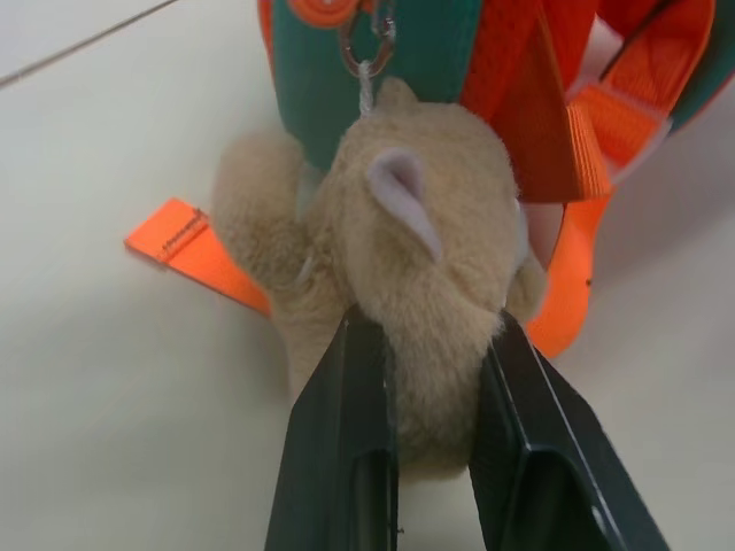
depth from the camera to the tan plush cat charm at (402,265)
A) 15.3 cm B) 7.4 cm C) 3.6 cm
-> B)
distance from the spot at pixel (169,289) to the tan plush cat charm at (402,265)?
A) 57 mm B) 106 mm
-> B)
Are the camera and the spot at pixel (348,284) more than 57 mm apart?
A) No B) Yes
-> B)
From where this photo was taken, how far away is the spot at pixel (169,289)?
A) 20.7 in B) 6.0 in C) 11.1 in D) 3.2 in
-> B)
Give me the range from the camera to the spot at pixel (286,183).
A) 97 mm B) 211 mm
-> A)
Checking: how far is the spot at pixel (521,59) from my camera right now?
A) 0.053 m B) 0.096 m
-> B)
